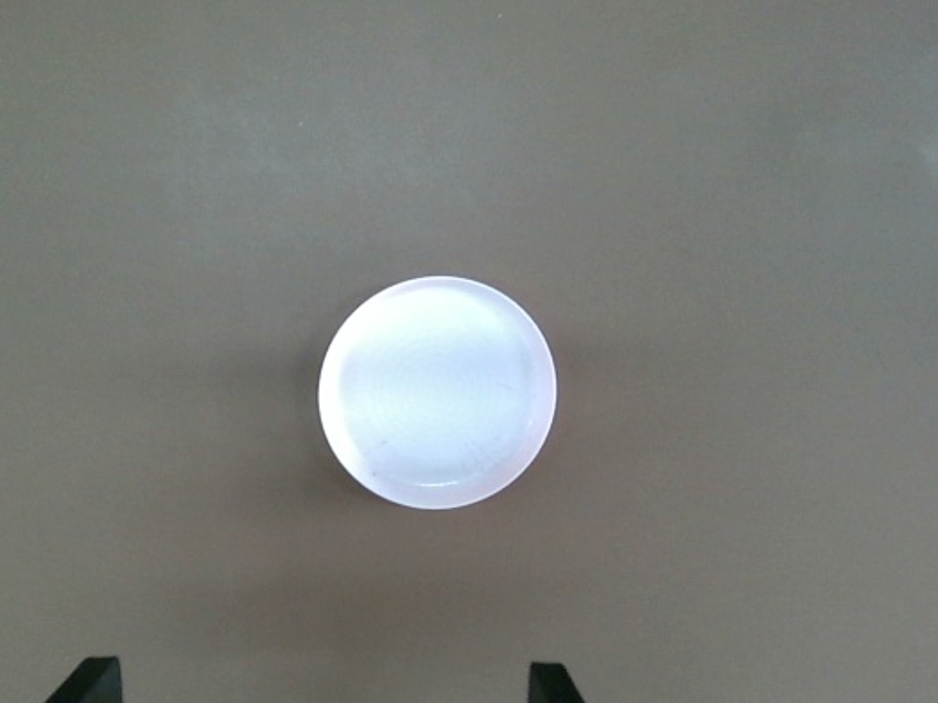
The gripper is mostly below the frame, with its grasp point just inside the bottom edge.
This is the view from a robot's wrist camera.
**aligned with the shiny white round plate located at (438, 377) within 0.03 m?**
No

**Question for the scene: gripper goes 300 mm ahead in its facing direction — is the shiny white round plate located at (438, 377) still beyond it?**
Yes

